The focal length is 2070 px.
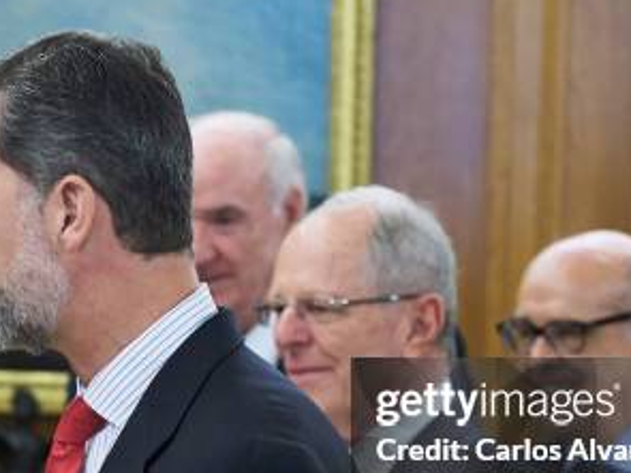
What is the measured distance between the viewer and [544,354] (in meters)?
4.57

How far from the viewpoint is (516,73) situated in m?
6.99

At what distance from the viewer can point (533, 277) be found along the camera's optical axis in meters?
4.68

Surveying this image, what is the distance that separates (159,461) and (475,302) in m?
4.98

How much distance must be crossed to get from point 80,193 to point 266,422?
31 centimetres

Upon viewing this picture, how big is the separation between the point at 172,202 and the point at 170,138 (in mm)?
69

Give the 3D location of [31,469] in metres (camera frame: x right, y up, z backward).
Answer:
(-0.91, -0.74, -6.56)

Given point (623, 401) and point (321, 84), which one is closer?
point (623, 401)

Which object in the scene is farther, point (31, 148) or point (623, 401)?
point (623, 401)

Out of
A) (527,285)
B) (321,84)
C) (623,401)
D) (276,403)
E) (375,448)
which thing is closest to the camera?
(276,403)

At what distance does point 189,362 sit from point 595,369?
2.28 metres

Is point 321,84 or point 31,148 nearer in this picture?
point 31,148

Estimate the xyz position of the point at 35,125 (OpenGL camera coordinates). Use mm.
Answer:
(-288, 114, -2124)

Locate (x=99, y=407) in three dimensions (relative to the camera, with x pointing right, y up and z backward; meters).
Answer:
(-0.23, -0.18, -2.17)

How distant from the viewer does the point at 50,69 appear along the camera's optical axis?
214 centimetres

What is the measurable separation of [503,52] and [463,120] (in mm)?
267

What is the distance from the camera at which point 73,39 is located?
7.06 feet

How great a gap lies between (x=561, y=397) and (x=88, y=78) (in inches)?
58.4

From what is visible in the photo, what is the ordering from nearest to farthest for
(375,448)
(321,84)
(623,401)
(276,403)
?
(276,403) → (375,448) → (623,401) → (321,84)

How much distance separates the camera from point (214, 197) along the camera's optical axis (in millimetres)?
4778

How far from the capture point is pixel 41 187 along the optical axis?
2138mm

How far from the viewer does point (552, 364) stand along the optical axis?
3.86 metres

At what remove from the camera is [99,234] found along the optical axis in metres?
2.15
